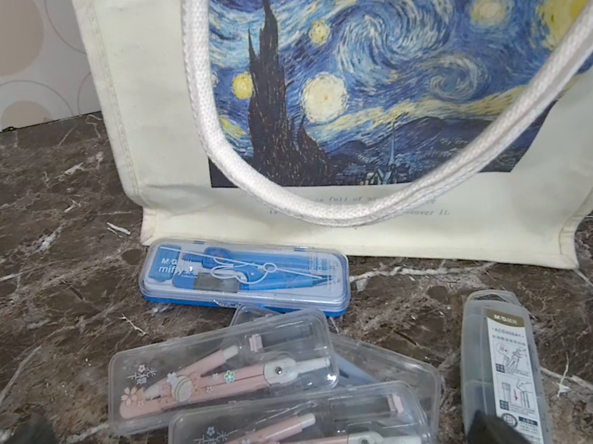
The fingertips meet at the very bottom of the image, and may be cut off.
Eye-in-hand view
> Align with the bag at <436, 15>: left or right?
right
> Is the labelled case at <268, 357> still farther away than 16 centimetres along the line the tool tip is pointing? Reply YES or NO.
NO.
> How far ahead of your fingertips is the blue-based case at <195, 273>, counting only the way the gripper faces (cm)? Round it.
19
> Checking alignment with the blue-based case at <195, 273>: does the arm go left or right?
left
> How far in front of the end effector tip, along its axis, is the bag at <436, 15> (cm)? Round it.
19
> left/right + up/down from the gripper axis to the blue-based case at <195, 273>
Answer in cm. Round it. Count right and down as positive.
(-5, 9)
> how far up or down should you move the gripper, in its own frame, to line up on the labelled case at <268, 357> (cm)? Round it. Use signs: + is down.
10
